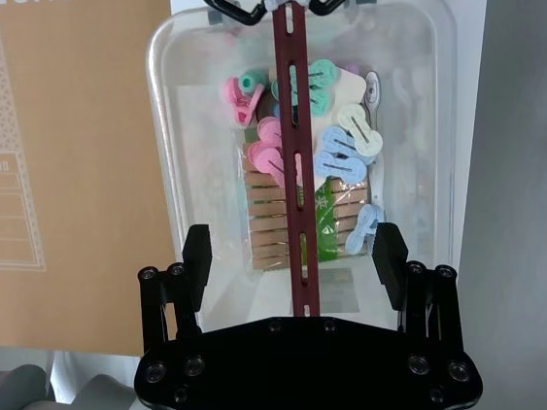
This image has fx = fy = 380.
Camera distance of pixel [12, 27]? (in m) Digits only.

0.442

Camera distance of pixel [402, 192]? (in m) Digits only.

0.392

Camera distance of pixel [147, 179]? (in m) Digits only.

0.476

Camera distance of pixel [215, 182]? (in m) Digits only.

0.403

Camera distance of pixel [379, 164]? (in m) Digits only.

0.385

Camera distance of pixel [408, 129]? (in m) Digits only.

0.368

